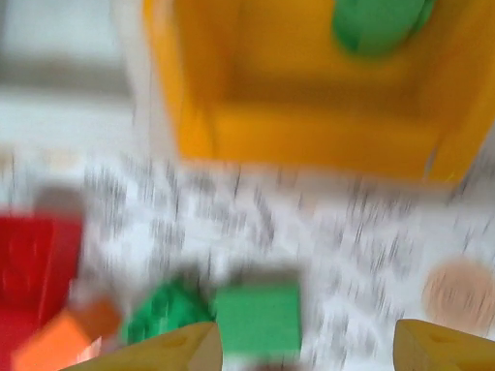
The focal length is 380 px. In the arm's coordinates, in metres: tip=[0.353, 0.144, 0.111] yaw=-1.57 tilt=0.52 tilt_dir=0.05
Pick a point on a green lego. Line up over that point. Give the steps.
Green lego: pixel (258, 316)
Spot straight below the gripper: (311, 281)
Gap right in the image: about -0.024 m
Gap up in the image: about -0.014 m
Image right, in the arm's axes = (cos(yaw), sin(yaw)) = (cos(-1.57), sin(-1.57)) = (0.001, -1.000)
Image up, in the arm's axes = (-sin(yaw), cos(yaw)) = (1.000, 0.001)
Move = gap right * image right + gap up * image up = -0.024 * (0.001, -1.000) + (-0.014) * (1.000, 0.001) = (-0.014, 0.024) m
Target = tip + move = (0.353, 0.144) + (-0.014, 0.024) = (0.339, 0.168) m
Length of the move = sqrt((-0.014)^2 + 0.024^2) = 0.028 m
Lined up before moving (within 0.02 m)? 0.028 >= 0.02, so no
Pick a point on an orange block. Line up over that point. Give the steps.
Orange block: pixel (69, 340)
Spot straight below the gripper: (311, 281)
Gap right in the image: about -0.103 m
Gap up in the image: about -0.019 m
Image right, in the arm's axes = (cos(yaw), sin(yaw)) = (cos(-1.57), sin(-1.57)) = (0.001, -1.000)
Image up, in the arm's axes = (-sin(yaw), cos(yaw)) = (1.000, 0.001)
Move = gap right * image right + gap up * image up = -0.103 * (0.001, -1.000) + (-0.019) * (1.000, 0.001) = (-0.019, 0.103) m
Target = tip + move = (0.353, 0.144) + (-0.019, 0.103) = (0.334, 0.247) m
Length of the move = sqrt((-0.019)^2 + 0.103^2) = 0.105 m
Lined up before moving (within 0.02 m)? 0.105 >= 0.02, so no
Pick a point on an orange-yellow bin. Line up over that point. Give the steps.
Orange-yellow bin: pixel (262, 88)
Spot straight below the gripper: (311, 281)
Gap right in the image: about -0.022 m
Gap up in the image: about 0.097 m
Image right, in the arm's axes = (cos(yaw), sin(yaw)) = (cos(-1.57), sin(-1.57)) = (0.001, -1.000)
Image up, in the arm's axes = (-sin(yaw), cos(yaw)) = (1.000, 0.001)
Move = gap right * image right + gap up * image up = -0.022 * (0.001, -1.000) + 0.097 * (1.000, 0.001) = (0.097, 0.022) m
Target = tip + move = (0.353, 0.144) + (0.097, 0.022) = (0.450, 0.166) m
Length of the move = sqrt(0.097^2 + 0.022^2) = 0.099 m
Lined up before moving (within 0.02 m)? 0.099 >= 0.02, so no
